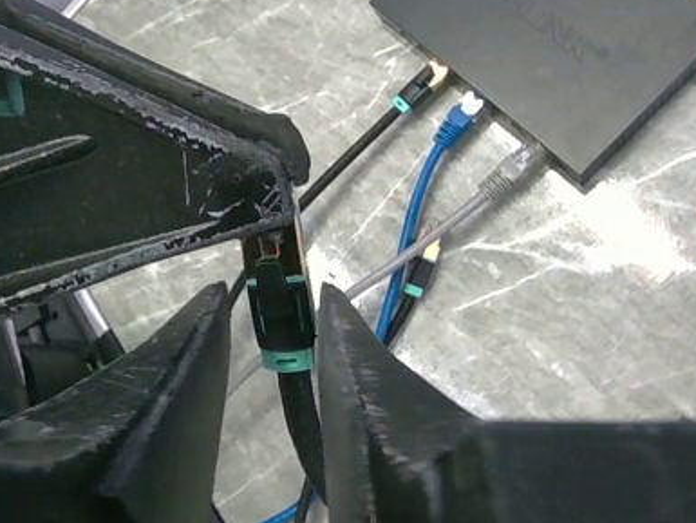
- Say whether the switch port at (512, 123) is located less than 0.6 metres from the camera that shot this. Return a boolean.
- True
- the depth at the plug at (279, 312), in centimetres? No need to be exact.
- 14 centimetres.
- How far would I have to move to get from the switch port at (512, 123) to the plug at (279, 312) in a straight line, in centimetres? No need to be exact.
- 27 centimetres.
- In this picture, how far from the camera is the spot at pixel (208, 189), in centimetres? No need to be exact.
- 12 centimetres.
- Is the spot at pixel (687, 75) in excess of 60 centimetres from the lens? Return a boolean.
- False
